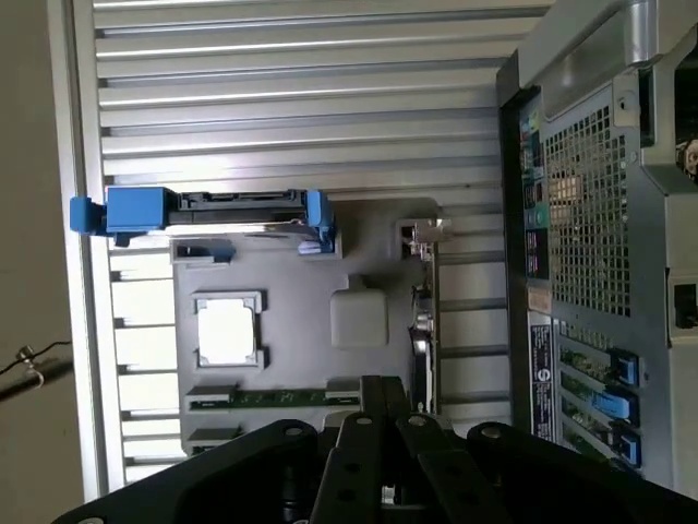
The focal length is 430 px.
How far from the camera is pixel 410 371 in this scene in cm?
29.5

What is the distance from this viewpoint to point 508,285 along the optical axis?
0.344 metres

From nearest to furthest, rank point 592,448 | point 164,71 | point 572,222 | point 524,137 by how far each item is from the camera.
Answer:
point 572,222 < point 592,448 < point 524,137 < point 164,71

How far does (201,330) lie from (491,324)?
23.7 centimetres

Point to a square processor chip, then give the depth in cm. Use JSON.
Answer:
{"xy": [230, 331], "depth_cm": 33.9}

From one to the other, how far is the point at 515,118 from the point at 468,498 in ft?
1.059

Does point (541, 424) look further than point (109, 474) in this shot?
No

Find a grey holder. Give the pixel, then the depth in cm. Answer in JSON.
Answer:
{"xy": [360, 274], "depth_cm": 35.1}

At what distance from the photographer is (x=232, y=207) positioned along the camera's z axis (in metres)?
0.202

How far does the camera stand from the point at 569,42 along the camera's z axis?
0.764 ft

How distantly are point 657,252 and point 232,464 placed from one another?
0.200 meters

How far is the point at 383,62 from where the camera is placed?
353mm

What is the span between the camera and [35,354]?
0.552 meters

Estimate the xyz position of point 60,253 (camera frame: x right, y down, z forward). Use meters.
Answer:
(-0.815, -0.037, 1.204)

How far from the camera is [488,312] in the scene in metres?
0.359

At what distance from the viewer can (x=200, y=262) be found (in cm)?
31.5

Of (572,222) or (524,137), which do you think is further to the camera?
(524,137)

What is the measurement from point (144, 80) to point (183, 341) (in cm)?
22.0

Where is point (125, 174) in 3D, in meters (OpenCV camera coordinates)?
(-0.187, -0.078, 0.359)

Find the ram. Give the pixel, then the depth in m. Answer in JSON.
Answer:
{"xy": [274, 399], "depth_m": 0.340}
